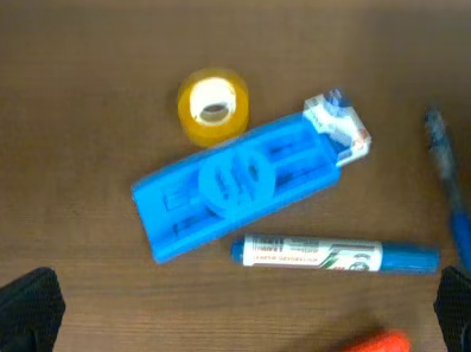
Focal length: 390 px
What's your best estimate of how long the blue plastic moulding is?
6.0 in
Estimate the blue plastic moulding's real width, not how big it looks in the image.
2.3 in
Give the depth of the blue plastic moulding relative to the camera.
10.7 in
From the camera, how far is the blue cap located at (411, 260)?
10.3 in
